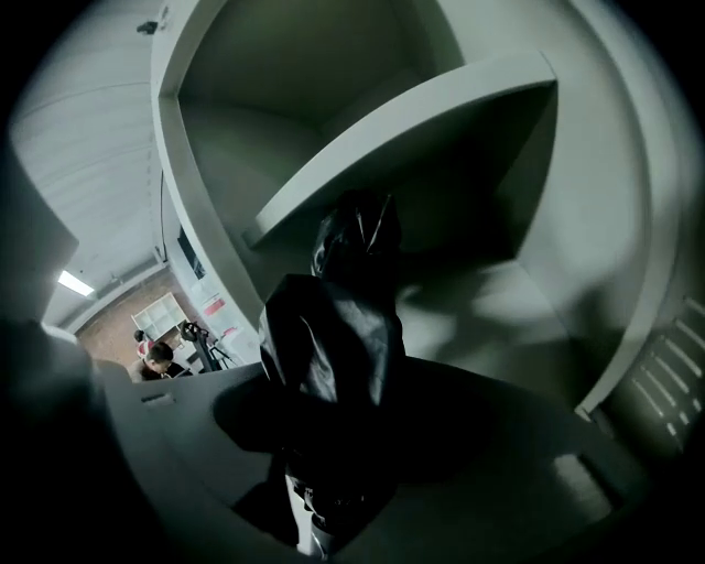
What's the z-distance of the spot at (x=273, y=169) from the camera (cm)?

22.1 cm

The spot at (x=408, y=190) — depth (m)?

0.364 m

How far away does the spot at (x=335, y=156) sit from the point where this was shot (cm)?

9.6 cm

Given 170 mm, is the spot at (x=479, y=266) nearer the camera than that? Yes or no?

no

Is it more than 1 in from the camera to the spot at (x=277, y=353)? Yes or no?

yes

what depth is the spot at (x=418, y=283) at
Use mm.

306 mm

